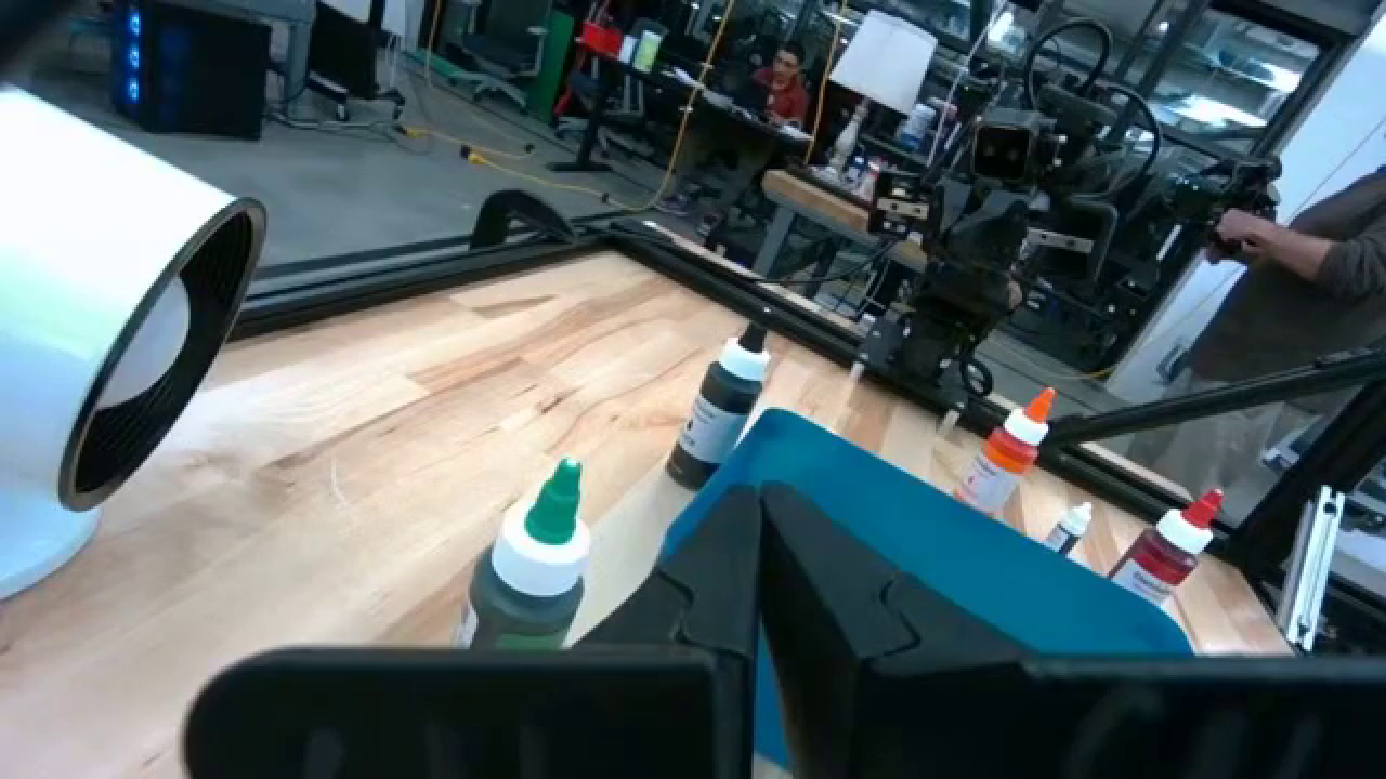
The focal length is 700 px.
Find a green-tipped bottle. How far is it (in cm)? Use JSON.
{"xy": [527, 581], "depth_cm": 20.4}
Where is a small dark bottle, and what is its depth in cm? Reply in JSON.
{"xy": [733, 381], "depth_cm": 40.8}
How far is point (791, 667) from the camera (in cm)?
8.1
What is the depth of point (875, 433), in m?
0.634
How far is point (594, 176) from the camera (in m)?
4.309
